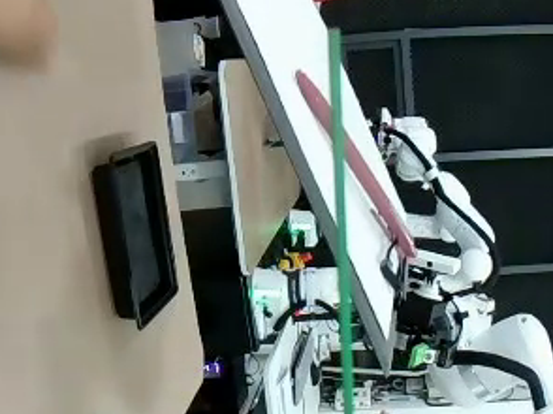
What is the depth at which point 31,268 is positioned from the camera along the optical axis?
554 millimetres

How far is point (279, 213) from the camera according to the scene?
2.385 meters

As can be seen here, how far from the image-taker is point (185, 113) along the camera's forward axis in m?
2.168

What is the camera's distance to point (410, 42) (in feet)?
14.578

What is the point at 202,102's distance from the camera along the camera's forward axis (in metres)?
2.313

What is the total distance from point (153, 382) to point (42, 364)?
25.9cm

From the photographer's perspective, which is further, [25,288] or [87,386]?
[87,386]

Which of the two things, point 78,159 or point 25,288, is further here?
point 78,159

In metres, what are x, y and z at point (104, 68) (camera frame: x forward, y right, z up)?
(0.736, -0.192, 0.156)

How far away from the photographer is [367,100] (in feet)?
15.004

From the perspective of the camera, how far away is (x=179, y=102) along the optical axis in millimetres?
2206

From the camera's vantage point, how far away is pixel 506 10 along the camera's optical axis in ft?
14.076

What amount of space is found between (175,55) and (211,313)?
37.10 inches

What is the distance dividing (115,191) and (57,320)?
160mm

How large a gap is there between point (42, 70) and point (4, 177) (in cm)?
12.1

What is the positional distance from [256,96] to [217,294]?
0.634m

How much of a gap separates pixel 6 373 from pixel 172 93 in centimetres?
181.7

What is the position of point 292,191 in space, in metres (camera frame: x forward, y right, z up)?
(2.677, 0.061, 0.064)

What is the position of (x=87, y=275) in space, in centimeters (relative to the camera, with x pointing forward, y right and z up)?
(66.2, -18.9, -6.5)

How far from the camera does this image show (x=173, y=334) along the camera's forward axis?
88.5 cm
